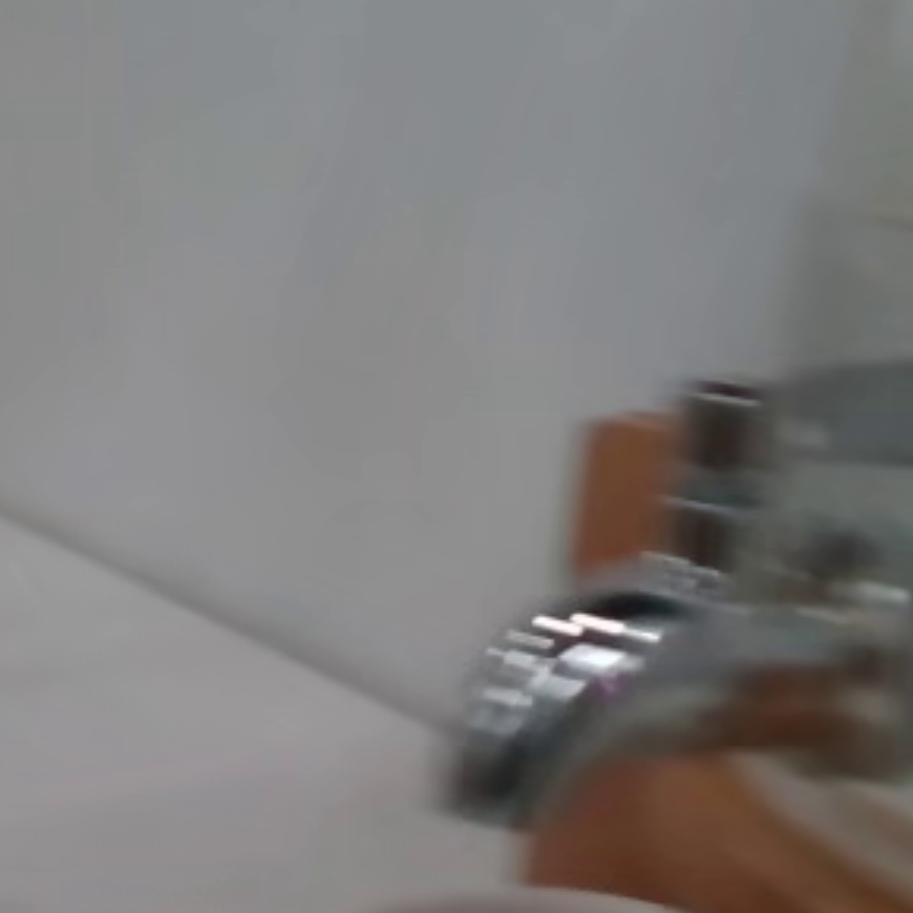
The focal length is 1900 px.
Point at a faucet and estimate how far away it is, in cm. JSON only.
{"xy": [769, 618], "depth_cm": 22.4}
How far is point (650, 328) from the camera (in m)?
0.493
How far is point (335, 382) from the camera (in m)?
0.601
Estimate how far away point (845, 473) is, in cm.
23.3
